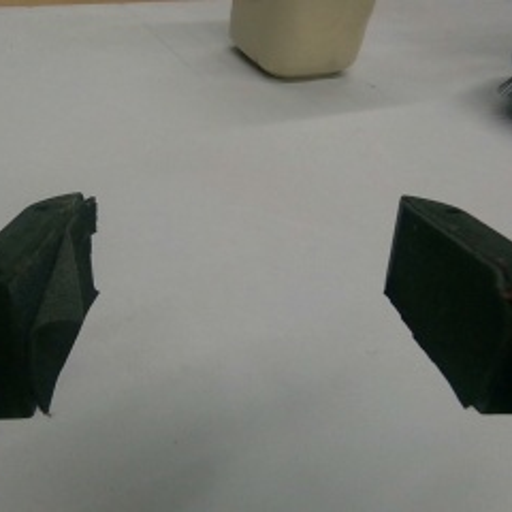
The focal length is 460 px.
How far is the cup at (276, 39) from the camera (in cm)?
33.3
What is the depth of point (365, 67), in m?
0.373
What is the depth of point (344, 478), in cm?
13.4
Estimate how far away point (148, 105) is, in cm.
28.3
